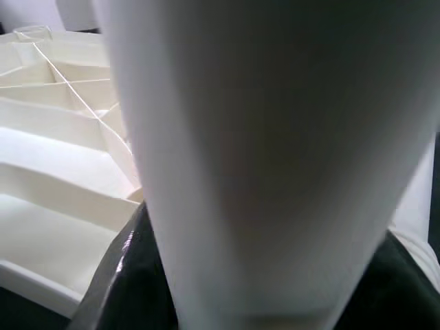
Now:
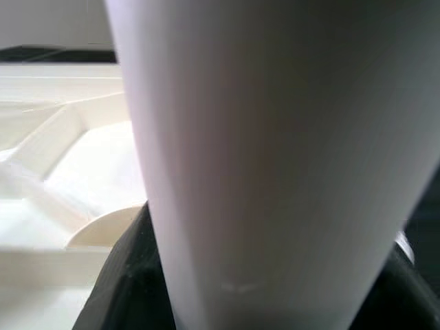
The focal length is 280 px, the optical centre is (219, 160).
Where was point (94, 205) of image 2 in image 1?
hidden
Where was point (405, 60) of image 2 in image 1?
out of view
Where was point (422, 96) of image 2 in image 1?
out of view
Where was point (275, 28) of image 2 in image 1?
out of view
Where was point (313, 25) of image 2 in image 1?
out of view
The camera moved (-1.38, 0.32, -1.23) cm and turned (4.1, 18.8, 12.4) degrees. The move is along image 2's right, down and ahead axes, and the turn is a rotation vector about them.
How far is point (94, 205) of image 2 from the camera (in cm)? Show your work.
Same point in image 1: hidden, so can't triangulate
Estimated depth ≈ 20.1 cm
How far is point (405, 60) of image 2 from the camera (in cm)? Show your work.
Same point in image 1: out of view, so can't triangulate
Estimated depth ≈ 4.1 cm
